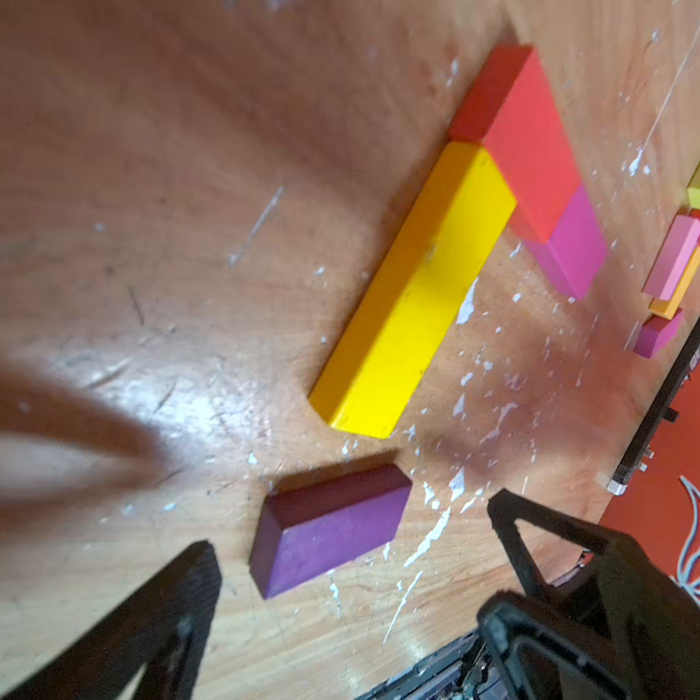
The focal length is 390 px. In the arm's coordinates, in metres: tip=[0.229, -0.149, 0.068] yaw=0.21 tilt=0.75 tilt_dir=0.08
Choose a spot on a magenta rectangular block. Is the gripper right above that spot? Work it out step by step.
Magenta rectangular block: at (325, 523)
Where the gripper would land: (298, 438)
Gap right in the picture ≈ -0.002 m
Gap up in the picture ≈ -0.026 m
Picture right, in the arm's axes = (cos(yaw), sin(yaw)) = (cos(0.21), sin(0.21)) = (0.978, 0.208)
Picture up, in the arm's axes = (-sin(yaw), cos(yaw)) = (-0.208, 0.978)
Move = gap right × picture right + gap up × picture up = -0.002 × (0.978, 0.208) + (-0.026) × (-0.208, 0.978) = (0.003, -0.026) m
New position = tip + move = (0.229, -0.149) + (0.003, -0.026) = (0.232, -0.175) m
Length of the move = √(0.003² + (-0.026)²) = 0.026 m
Lined up (within 0.02 m)? 0.026 ≥ 0.02, so no
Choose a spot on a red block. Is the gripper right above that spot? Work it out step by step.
Red block: at (507, 118)
Where the gripper would land: (298, 438)
Gap right in the picture ≈ 0.073 m
Gap up in the picture ≈ 0.084 m
Picture right, in the arm's axes = (cos(yaw), sin(yaw)) = (cos(0.21), sin(0.21)) = (0.978, 0.208)
Picture up, in the arm's axes = (-sin(yaw), cos(yaw)) = (-0.208, 0.978)
Move = gap right × picture right + gap up × picture up = 0.073 × (0.978, 0.208) + 0.084 × (-0.208, 0.978) = (0.054, 0.097) m
New position = tip + move = (0.229, -0.149) + (0.054, 0.097) = (0.283, -0.052) m
Length of the move = √(0.054² + 0.097²) = 0.111 m
Lined up (within 0.02 m)? 0.111 ≥ 0.02, so no
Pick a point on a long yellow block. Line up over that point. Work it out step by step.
Long yellow block: at (663, 310)
Where the gripper would land: (298, 438)
Gap right in the picture ≈ 0.335 m
Gap up in the picture ≈ -0.069 m (as if seen from straight overhead; perspective puts the point's pixel above the landing spot)
Picture right, in the arm's axes = (cos(yaw), sin(yaw)) = (cos(0.21), sin(0.21)) = (0.978, 0.208)
Picture up, in the arm's axes = (-sin(yaw), cos(yaw)) = (-0.208, 0.978)
Move = gap right × picture right + gap up × picture up = 0.335 × (0.978, 0.208) + (-0.069) × (-0.208, 0.978) = (0.342, 0.002) m
New position = tip + move = (0.229, -0.149) + (0.342, 0.002) = (0.571, -0.147) m
Length of the move = √(0.342² + 0.002²) = 0.342 m
Lined up before the move (within 0.02 m)? 0.342 ≥ 0.02, so no
